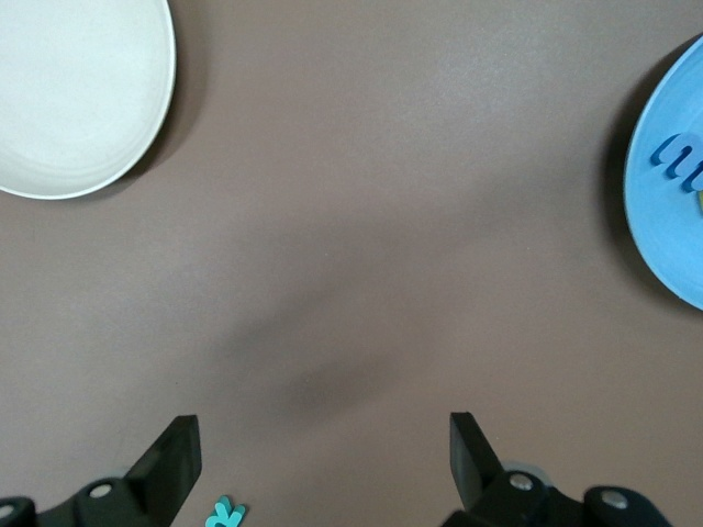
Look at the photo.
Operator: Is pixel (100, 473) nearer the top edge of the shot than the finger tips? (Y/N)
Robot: N.
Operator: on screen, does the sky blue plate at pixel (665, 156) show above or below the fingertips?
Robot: Above.
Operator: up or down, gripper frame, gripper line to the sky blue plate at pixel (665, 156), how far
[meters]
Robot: 0.116 meters up.
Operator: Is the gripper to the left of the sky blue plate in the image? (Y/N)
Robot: Y.
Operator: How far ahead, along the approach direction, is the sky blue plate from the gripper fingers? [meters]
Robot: 0.116 meters.
